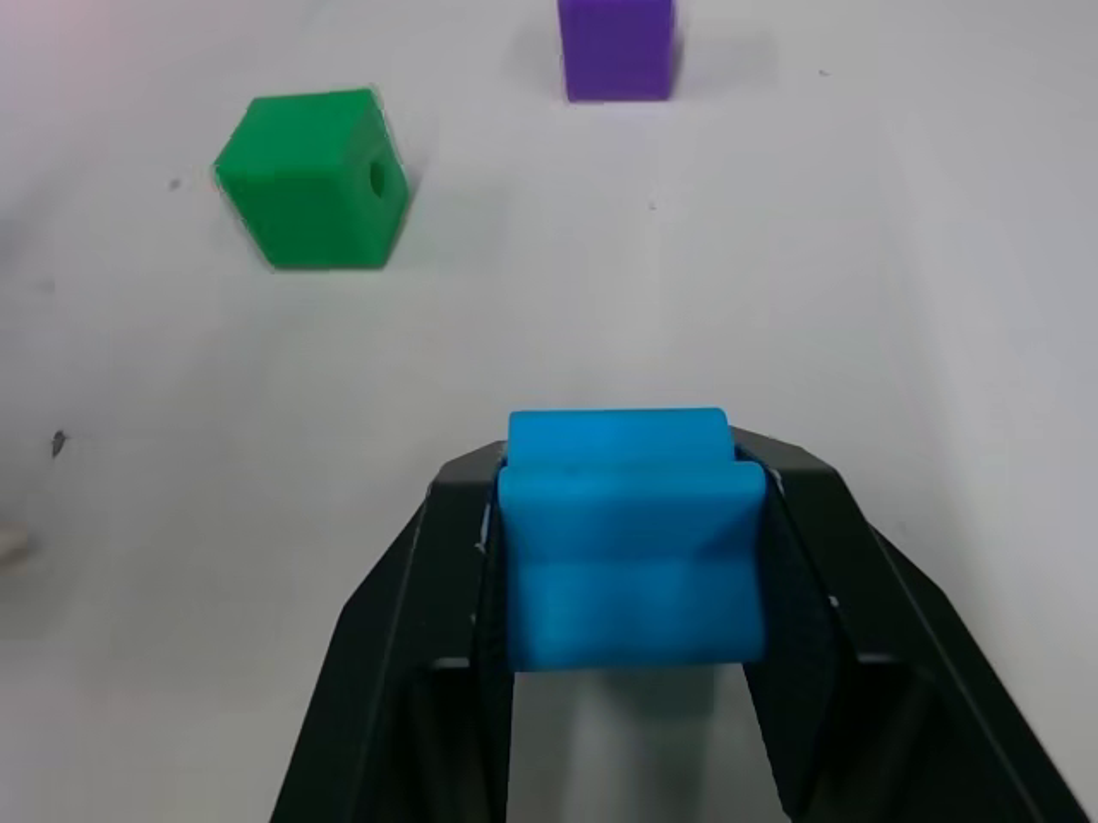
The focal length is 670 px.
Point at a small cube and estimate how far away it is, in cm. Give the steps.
Pixel: (632, 530)
Edge pixels: (629, 409), (639, 666)
Size in pixels = √((639 − 629)² + (666 − 409)²) = 257 px
Physical size ≈ 3.1 cm
Distance from the camera = focal length × physical size ÷ size in pixels = 670 × 3.1 ÷ 257 = 8.1 cm
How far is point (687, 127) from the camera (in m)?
0.179
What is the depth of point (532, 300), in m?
0.147
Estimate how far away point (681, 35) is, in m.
0.208
